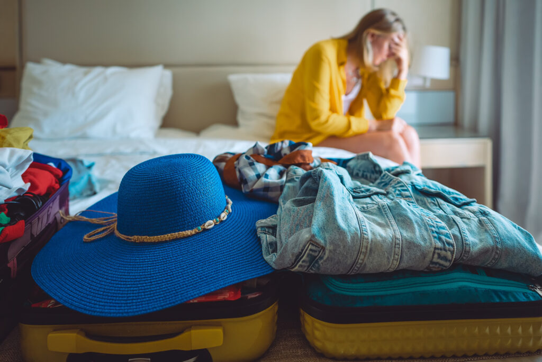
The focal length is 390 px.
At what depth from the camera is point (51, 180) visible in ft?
3.03

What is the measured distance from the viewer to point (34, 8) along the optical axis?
7.62 ft

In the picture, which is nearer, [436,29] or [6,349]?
[6,349]

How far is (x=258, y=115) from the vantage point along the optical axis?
219 cm

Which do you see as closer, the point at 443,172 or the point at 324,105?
the point at 324,105

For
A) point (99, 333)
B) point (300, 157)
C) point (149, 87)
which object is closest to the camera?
point (99, 333)

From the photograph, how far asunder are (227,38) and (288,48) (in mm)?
377

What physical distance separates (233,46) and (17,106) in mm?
1370

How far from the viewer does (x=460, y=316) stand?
63 centimetres

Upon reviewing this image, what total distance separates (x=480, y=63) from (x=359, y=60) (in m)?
0.88

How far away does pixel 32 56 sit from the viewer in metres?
2.37

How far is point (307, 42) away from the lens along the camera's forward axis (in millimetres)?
2412

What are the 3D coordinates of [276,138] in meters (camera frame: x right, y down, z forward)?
(0.03, -0.21, 2.01)

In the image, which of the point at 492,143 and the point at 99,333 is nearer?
the point at 99,333

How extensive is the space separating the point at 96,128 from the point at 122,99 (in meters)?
0.22

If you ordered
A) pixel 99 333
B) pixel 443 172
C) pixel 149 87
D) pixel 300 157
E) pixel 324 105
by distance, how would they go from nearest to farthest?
pixel 99 333, pixel 300 157, pixel 324 105, pixel 149 87, pixel 443 172

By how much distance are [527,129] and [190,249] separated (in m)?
1.94

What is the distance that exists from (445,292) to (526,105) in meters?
1.73

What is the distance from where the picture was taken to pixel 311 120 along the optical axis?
1.85m

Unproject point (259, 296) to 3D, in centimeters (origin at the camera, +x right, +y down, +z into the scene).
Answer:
(-2, 19, 64)

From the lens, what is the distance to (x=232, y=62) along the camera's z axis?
2.43 m

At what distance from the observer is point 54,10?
7.64ft

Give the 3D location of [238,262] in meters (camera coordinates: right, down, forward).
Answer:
(-0.05, 0.14, 0.67)
